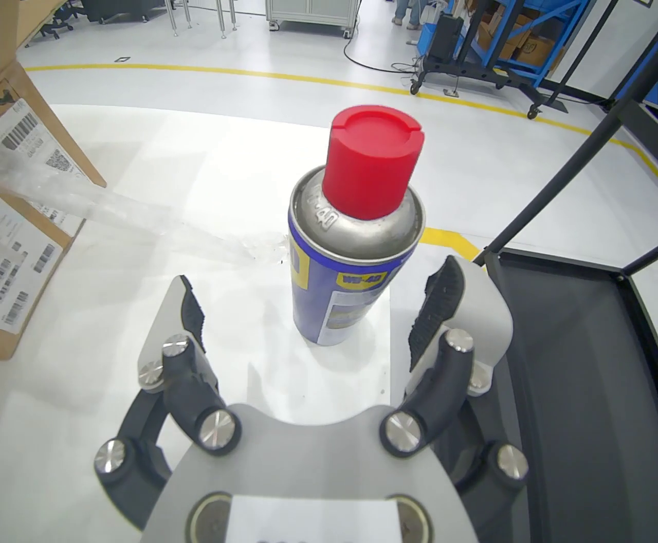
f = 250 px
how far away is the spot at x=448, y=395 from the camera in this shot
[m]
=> Somewhere near 0.064 m.
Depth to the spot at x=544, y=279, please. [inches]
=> It's 21.5 in away.
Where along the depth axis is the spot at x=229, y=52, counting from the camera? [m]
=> It's 2.354 m away.
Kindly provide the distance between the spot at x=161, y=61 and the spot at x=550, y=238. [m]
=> Around 3.418 m, point to point.
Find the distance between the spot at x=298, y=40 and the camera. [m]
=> Close to 2.585 m.
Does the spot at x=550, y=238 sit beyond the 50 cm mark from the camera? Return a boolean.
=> true
